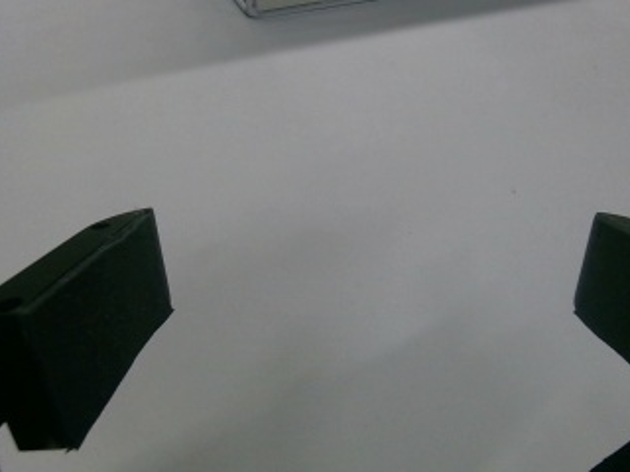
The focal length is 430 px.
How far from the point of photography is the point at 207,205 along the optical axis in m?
0.18

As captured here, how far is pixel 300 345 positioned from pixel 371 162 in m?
0.10

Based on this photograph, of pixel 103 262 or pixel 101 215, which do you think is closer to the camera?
pixel 103 262

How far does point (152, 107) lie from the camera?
222 mm

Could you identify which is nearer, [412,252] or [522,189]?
[412,252]

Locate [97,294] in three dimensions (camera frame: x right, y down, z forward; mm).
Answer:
(-36, 10, 73)

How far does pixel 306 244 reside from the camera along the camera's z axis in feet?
0.56

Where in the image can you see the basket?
[300, 4]

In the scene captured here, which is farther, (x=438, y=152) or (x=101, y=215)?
(x=438, y=152)

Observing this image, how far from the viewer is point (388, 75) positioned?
0.820 feet

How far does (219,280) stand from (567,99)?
0.23 meters

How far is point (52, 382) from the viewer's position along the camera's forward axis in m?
0.06

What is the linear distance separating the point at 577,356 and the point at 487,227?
0.06 meters

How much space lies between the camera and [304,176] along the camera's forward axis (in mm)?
196

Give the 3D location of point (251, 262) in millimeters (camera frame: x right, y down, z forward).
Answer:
(-24, 10, 166)

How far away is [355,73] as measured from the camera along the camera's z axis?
9.81 inches

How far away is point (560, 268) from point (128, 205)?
0.589 ft

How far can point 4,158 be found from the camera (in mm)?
196
